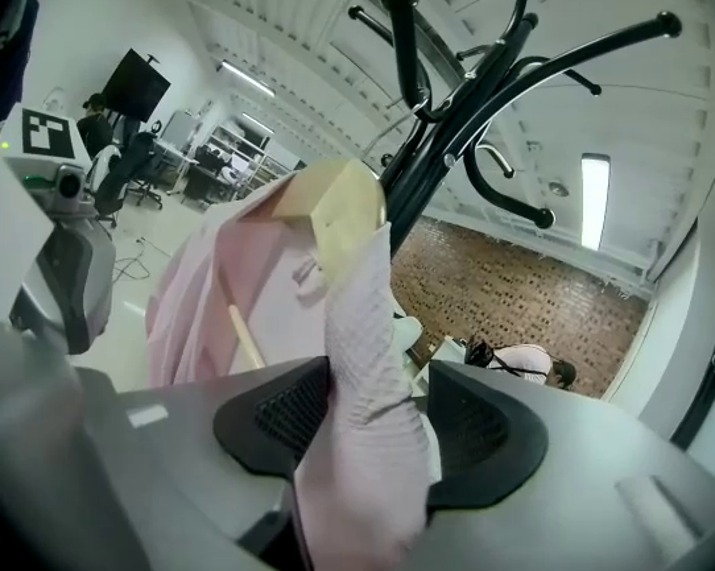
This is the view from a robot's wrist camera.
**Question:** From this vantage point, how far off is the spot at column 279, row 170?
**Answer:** Around 555.6 centimeters.

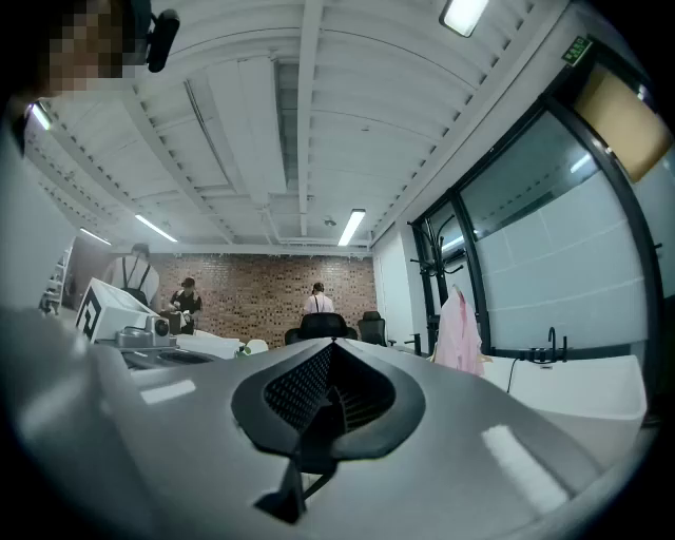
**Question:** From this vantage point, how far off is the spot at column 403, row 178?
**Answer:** Around 202.2 centimeters.

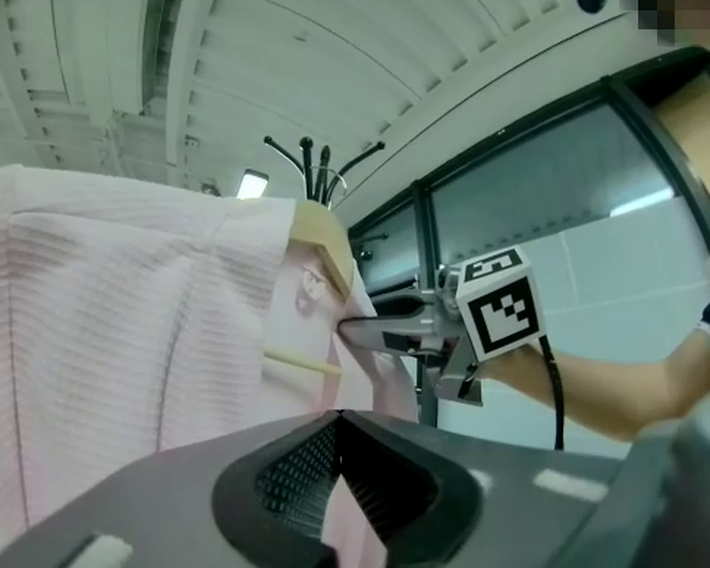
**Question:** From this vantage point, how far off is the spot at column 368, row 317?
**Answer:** Around 22.2 centimeters.

